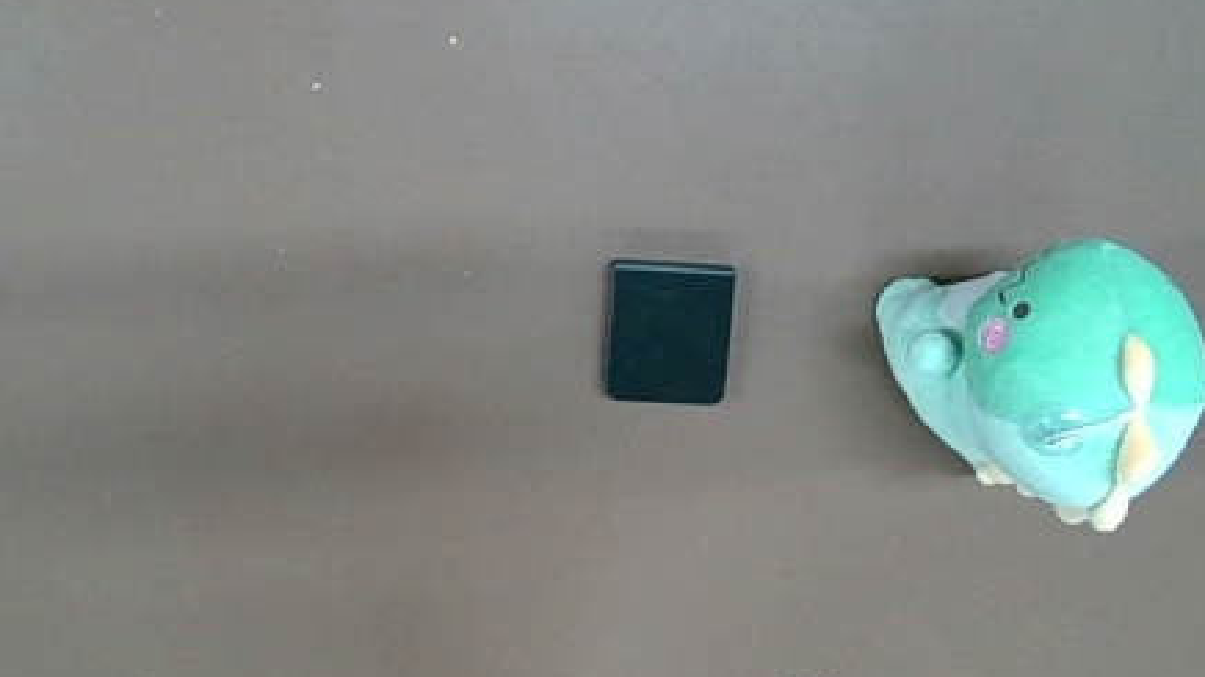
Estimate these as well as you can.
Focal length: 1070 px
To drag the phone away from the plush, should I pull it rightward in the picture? no
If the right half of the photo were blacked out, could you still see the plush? no
